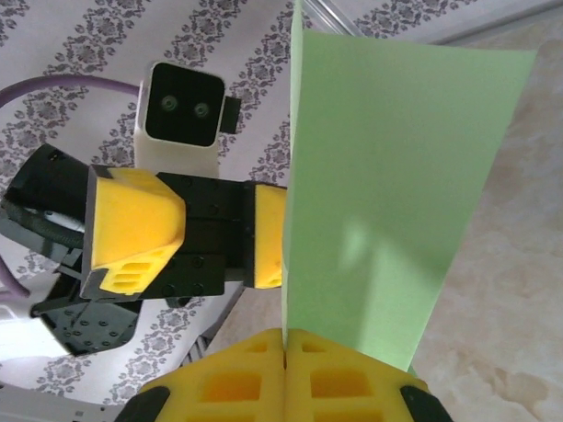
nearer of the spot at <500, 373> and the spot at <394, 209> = The spot at <394, 209>
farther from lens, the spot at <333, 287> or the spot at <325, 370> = The spot at <333, 287>
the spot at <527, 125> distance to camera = 40 cm
